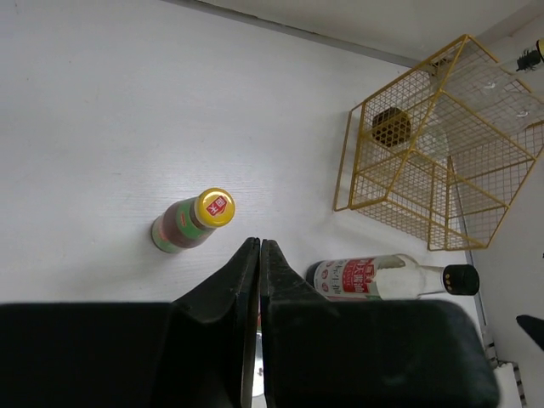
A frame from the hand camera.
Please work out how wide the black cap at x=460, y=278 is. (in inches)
Around 1.4 inches, I'd say.
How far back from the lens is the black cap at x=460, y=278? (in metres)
Somewhere near 0.324 metres.
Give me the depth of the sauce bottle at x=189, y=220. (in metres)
The camera is 0.297 metres from the sauce bottle at x=189, y=220.
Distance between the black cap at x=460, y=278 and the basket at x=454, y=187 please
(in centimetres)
51.5 centimetres
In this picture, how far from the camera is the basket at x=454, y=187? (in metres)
Roughly 0.766 metres from the viewpoint.
